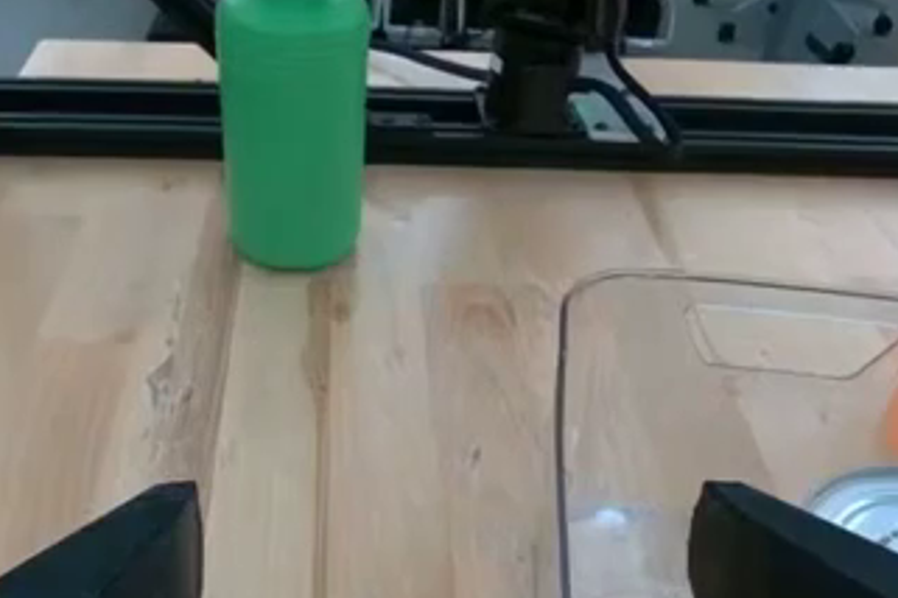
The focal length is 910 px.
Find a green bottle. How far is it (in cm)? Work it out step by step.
Location: (292, 90)
Edges: (216, 61), (367, 61)
Apparent size = 367 - 216 = 151 px
Real size: about 7.1 cm
Depth = focal length * real size / apparent size = 910 * 7.1 / 151 = 42.8 cm
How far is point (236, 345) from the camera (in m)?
0.435
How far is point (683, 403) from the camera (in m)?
0.413
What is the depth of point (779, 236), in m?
0.527
